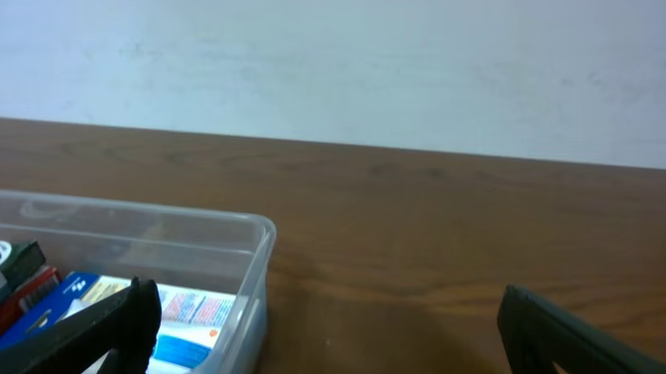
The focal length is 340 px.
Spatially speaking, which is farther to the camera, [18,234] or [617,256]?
[617,256]

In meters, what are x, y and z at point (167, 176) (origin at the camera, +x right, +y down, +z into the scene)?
(-0.240, -0.015, 0.492)

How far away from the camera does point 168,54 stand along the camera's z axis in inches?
21.96

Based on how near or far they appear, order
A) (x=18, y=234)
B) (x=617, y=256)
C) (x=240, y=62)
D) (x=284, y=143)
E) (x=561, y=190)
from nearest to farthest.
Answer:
1. (x=18, y=234)
2. (x=617, y=256)
3. (x=561, y=190)
4. (x=240, y=62)
5. (x=284, y=143)

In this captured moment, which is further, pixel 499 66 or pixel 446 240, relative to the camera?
pixel 499 66

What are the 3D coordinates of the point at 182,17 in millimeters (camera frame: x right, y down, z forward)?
(-235, -264, 525)

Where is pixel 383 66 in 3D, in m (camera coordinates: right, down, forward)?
(0.077, -0.185, 0.524)

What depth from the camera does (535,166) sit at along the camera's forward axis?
55.1cm

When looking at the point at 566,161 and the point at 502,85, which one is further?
the point at 566,161

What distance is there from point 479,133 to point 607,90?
0.182 metres

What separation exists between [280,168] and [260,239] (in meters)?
0.276

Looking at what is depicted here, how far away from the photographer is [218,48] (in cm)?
54.2

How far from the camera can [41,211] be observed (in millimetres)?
286

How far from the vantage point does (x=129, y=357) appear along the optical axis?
83 mm

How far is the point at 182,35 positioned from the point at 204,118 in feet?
0.456

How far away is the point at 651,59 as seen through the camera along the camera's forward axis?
0.476 metres

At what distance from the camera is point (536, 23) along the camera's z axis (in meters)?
0.472

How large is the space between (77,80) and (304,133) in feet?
1.385

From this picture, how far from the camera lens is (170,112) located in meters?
0.611

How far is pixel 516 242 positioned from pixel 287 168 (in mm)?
322

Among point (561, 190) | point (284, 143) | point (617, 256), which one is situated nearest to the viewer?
point (617, 256)

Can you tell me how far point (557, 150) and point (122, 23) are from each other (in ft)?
2.409

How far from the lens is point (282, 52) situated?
53.2 centimetres
